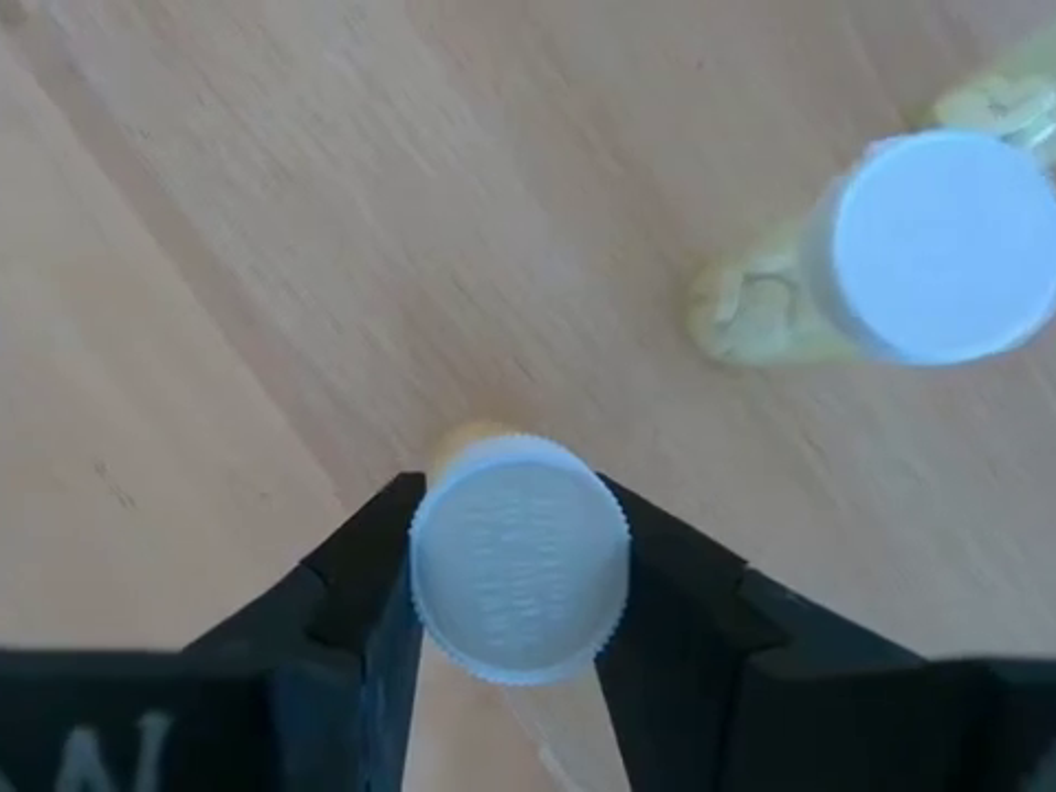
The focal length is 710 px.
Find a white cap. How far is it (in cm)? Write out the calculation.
Position in the image: (520, 529)
Edge pixels: (410, 559), (628, 559)
Apparent size = 628 - 410 = 218 px
Physical size: about 2.5 cm
Distance from the camera = focal length * physical size / apparent size = 710 * 2.5 / 218 = 8.1 cm
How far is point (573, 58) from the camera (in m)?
0.138
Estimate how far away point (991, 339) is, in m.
0.077
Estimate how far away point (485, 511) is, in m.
0.082
